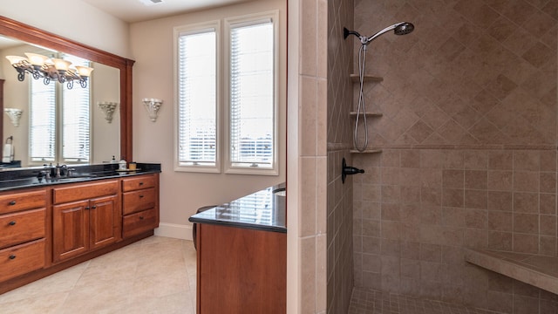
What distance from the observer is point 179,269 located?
2.69 meters

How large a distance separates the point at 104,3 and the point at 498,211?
15.2ft

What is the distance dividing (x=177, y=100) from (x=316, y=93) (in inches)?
120

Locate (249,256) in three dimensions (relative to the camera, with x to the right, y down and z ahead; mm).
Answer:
(-127, 433, 1186)

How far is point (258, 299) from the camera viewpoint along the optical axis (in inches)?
45.9

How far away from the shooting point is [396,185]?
2.26m

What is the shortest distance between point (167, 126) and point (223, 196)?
4.07 ft

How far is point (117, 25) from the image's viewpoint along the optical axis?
12.2 ft

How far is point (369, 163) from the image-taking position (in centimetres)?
232

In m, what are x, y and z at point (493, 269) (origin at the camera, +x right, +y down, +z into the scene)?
(1.50, 0.79, 1.91)

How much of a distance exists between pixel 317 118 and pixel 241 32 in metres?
2.74

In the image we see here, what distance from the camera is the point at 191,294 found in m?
2.24

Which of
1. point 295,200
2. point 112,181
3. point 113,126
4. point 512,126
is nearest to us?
point 295,200

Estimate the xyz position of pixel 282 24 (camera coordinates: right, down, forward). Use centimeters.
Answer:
(4, -152, 314)

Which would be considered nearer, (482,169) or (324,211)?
(324,211)

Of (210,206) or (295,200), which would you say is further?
(210,206)

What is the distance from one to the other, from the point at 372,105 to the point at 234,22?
208cm

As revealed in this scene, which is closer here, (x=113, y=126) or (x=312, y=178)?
(x=312, y=178)

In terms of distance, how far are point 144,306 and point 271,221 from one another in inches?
61.1

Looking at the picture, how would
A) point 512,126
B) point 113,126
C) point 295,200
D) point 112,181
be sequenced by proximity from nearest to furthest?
1. point 295,200
2. point 512,126
3. point 112,181
4. point 113,126

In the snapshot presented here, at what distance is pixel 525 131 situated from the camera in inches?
76.9

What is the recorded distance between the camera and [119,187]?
3.19m

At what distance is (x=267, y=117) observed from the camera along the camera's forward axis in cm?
322
